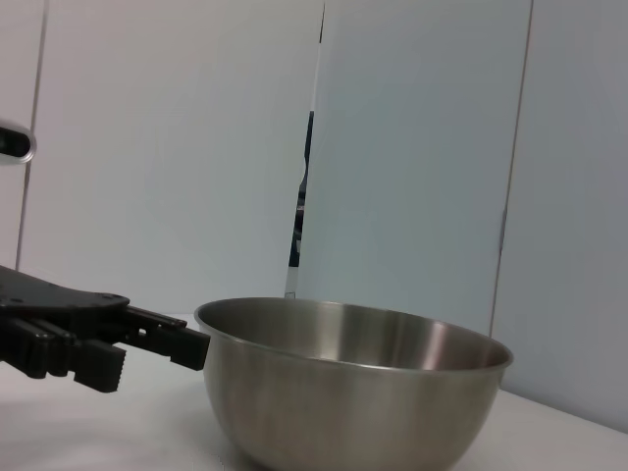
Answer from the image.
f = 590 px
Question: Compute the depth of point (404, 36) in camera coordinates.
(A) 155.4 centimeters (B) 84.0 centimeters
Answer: (B) 84.0 centimeters

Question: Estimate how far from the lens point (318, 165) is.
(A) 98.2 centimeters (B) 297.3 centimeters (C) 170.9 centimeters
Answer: (A) 98.2 centimeters

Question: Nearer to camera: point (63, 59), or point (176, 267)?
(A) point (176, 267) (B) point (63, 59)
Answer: (B) point (63, 59)

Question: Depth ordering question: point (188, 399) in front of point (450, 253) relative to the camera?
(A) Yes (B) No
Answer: (A) Yes

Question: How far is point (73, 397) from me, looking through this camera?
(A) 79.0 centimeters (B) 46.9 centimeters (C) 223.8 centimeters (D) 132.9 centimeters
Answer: (B) 46.9 centimeters

